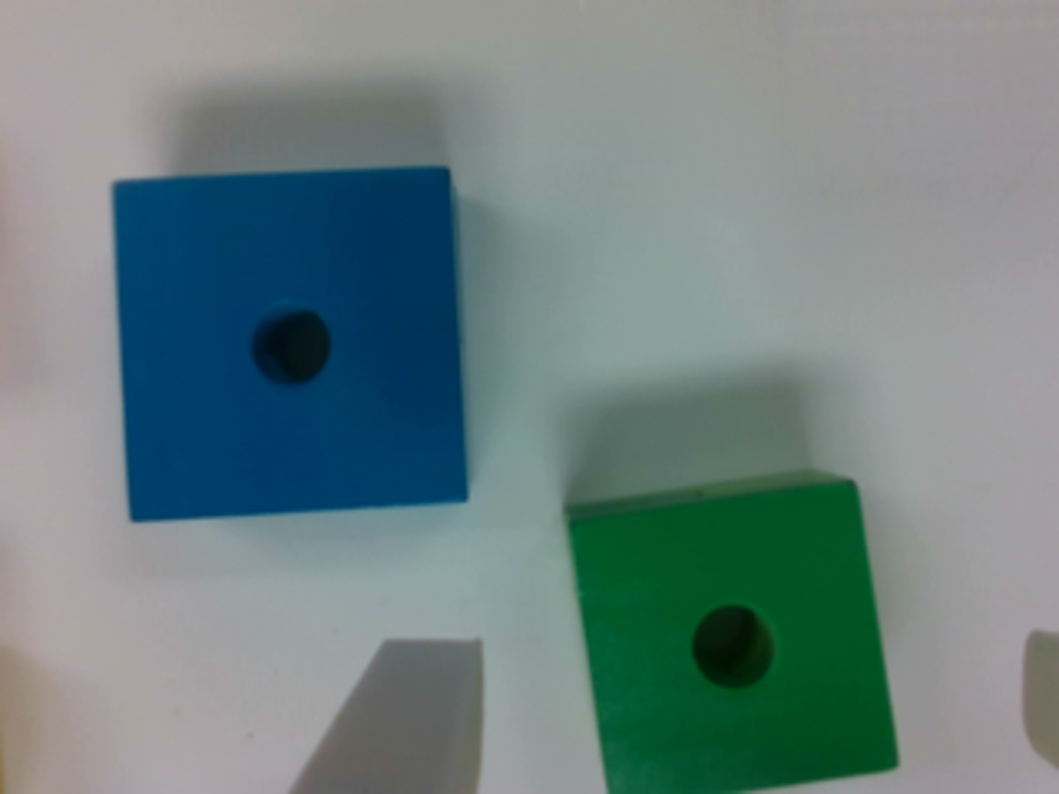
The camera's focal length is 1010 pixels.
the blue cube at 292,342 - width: 6.8 cm
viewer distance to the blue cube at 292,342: 23.0 cm
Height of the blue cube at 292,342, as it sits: 2.9 cm
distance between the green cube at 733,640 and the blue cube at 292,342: 12.0 cm
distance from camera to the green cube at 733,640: 23.0 cm
